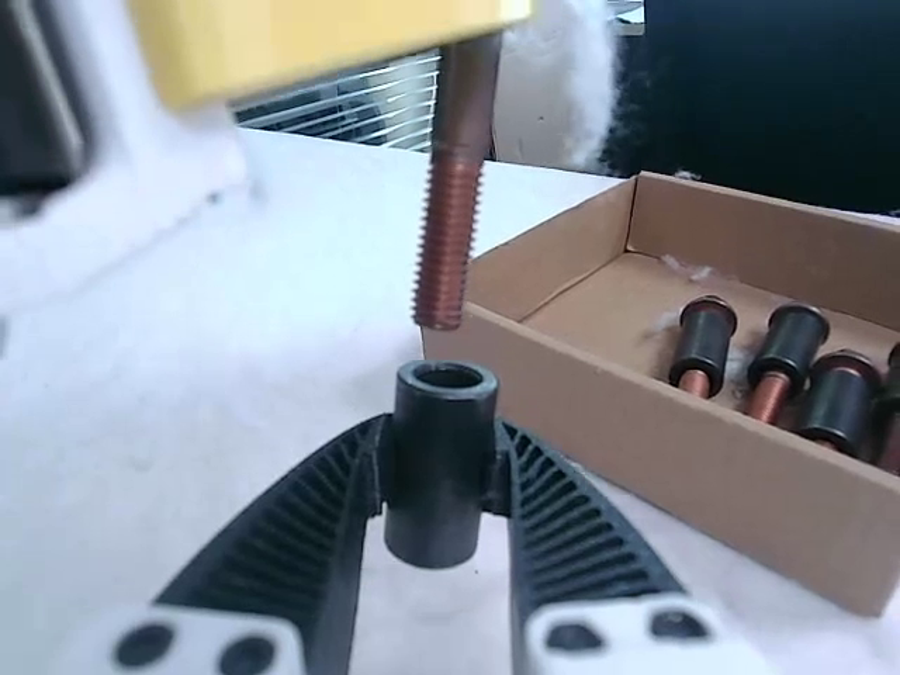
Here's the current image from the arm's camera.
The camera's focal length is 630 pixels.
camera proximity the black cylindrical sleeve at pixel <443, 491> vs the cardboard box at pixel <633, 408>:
the black cylindrical sleeve
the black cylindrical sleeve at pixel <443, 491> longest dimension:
1.7 inches
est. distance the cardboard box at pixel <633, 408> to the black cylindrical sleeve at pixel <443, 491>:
2.9 inches
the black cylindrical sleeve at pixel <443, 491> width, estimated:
0.7 inches
